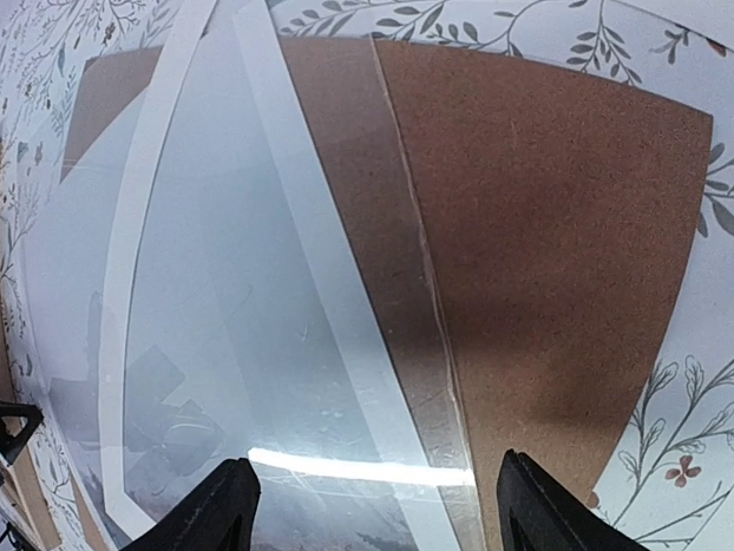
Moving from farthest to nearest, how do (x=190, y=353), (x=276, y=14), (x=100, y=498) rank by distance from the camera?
(x=100, y=498)
(x=190, y=353)
(x=276, y=14)

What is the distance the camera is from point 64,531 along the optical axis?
28.6 cm

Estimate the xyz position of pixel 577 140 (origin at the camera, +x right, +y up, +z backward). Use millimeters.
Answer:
(59, 37, -97)

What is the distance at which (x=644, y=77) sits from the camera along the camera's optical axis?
0.285ft

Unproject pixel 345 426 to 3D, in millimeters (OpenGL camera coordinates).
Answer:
(-8, -52, -133)

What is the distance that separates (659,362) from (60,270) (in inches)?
11.82

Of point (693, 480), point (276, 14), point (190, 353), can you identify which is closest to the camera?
point (693, 480)

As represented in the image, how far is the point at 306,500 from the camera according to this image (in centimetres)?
14.3

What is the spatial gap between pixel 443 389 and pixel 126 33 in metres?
0.234

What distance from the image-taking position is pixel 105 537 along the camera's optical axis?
0.234 m

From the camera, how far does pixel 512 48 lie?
10.1cm

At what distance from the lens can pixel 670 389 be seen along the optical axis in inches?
3.62

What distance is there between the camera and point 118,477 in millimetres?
203

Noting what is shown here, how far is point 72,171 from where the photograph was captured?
19.1cm

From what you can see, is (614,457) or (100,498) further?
(100,498)

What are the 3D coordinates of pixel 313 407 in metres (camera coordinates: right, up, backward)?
(-0.019, -0.047, -0.137)

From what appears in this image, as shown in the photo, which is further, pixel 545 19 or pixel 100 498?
pixel 100 498

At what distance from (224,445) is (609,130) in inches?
7.23

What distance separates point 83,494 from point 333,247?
12.15 inches

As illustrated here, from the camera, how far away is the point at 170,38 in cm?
15.3

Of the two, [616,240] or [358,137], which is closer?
[616,240]

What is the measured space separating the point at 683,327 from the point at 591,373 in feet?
0.103

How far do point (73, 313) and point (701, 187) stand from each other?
0.986 ft
